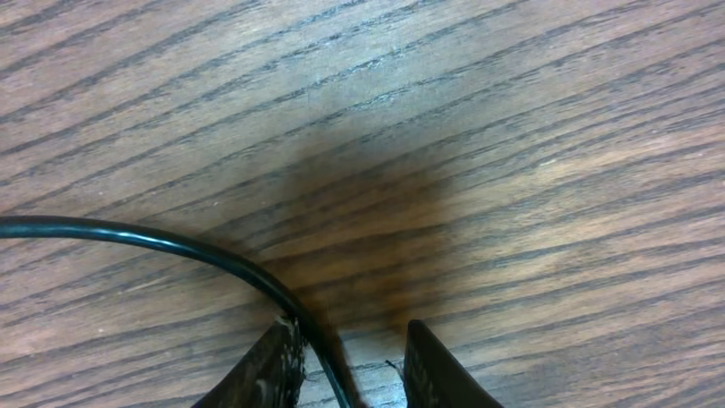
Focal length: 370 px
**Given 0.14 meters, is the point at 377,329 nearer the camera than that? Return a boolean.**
True

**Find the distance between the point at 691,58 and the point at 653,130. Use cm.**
Somewhere around 2 centimeters.

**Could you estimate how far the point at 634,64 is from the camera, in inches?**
Maybe 4 inches.

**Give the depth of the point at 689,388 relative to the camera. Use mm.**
About 105 millimeters from the camera.

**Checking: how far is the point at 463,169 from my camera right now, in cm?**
10 centimeters.

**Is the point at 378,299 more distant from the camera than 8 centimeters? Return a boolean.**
True

